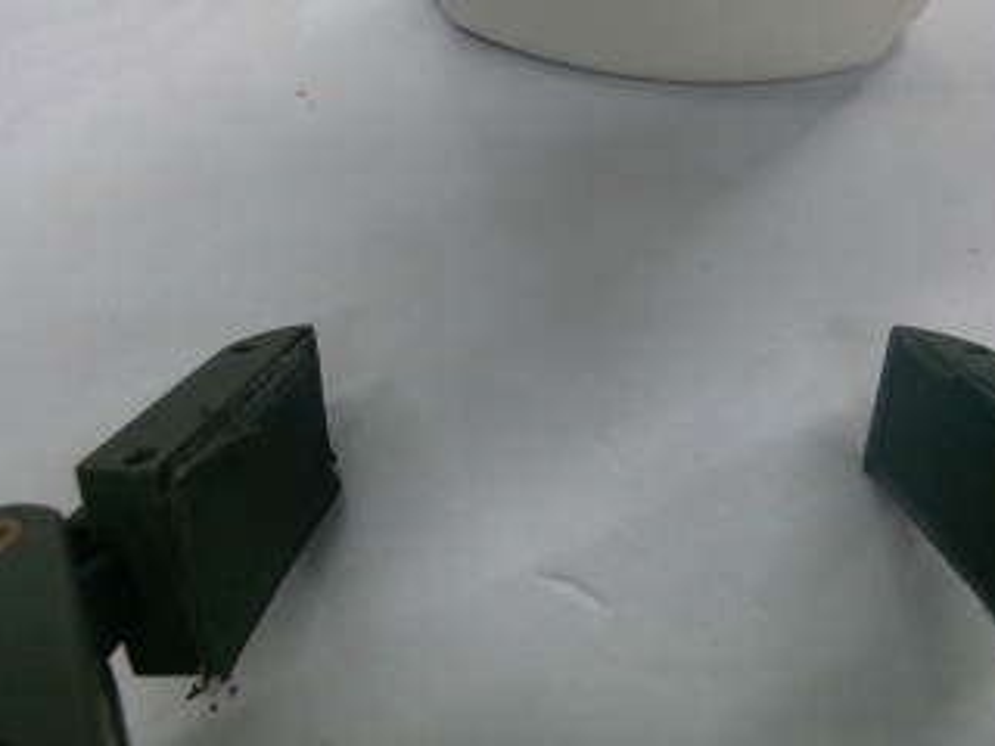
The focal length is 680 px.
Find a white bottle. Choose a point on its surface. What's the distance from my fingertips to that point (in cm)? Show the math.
Where the fingertips would meet: at (617, 385), depth ~ 11.2 cm
White bottle: at (685, 35), depth ~ 12.8 cm
Ahead = object depth - fingertip depth = 12.8 - 11.2 = 1.6 cm
Right of the fingertips ~ 1.5 cm
Down from the fingertips ~ -6.6 cm
Distance = sqrt(ahead**2 + right**2 + down**2) = sqrt(1.6**2 + 1.5**2 + (-6.6)**2) = 7.0 cm
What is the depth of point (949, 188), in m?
0.124
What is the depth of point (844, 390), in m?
0.107
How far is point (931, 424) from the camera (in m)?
0.078
